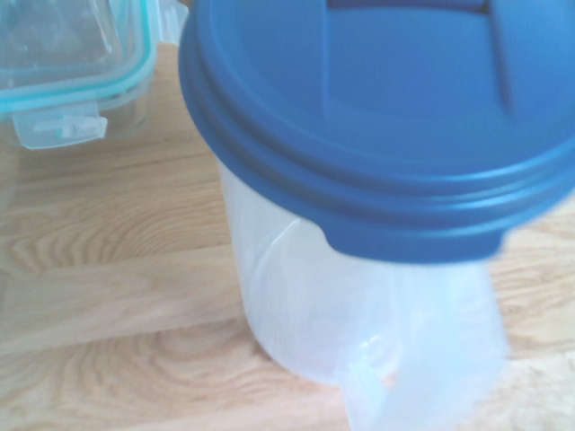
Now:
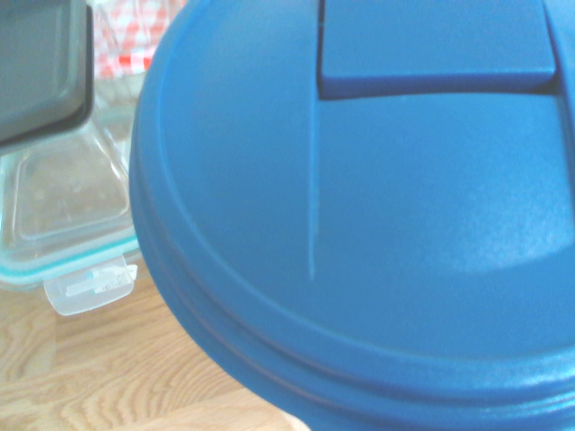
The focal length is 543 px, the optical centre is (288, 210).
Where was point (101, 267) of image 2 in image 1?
[72, 111]
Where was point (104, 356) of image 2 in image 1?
[63, 203]
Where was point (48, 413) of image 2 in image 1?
[1, 246]
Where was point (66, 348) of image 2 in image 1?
[25, 191]
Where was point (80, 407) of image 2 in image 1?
[32, 244]
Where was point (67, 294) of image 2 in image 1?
[36, 129]
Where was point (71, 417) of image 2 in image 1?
[21, 253]
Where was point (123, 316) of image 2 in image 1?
[87, 171]
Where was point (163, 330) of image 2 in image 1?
[124, 189]
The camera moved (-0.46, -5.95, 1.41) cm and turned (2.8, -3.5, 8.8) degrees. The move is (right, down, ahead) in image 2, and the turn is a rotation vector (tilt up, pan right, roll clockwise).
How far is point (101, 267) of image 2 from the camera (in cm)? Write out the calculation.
Match in image 1: (72, 111)
Lens distortion: small
With the camera's turn undone = (72, 111) rotated by (-2.8, 3.5, -8.8) degrees = (101, 171)
Shift in y = 171 - 267 = -96 px
Pixels from centre = 171 - 210 = -39 px
Depth = (focal length · move down - pixels from centre · move ahead) / shift = (543 · (-5.95) - (-39) · 1.41) / (-96) = (-3230.85 - (-54.99)) / (-96) = -3175.86 / (-96) = 33.1 cm
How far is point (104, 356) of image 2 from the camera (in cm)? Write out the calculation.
Match in image 1: (63, 203)
Lens distortion: small
With the camera's turn undone = (63, 203) rotated by (-2.8, 3.5, -8.8) degrees = (104, 261)
Shift in y = 261 - 356 = -95 px
Pixels from centre = 261 - 210 = 51 px
Depth = (focal length · move down - pixels from centre · move ahead) / shift = (543 · (-5.95) - 51 · 1.41) / (-95) = (-3230.85 - 71.91) / (-95) = -3302.76 / (-95) = 34.8 cm
